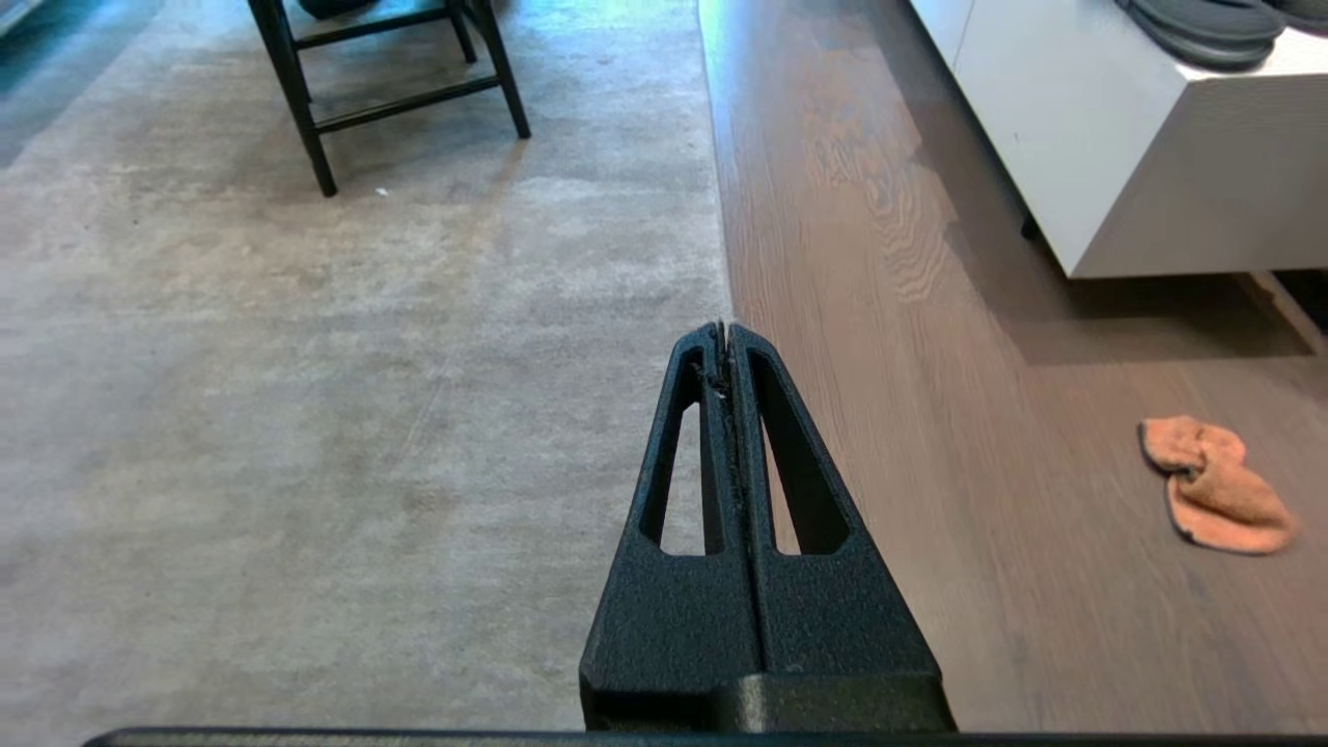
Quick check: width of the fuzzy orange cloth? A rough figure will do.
11 cm.
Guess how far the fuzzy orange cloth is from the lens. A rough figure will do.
83 cm.
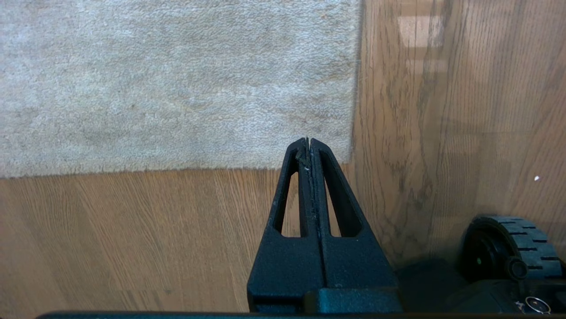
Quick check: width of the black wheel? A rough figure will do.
9 cm.
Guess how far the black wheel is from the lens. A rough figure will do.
44 cm.
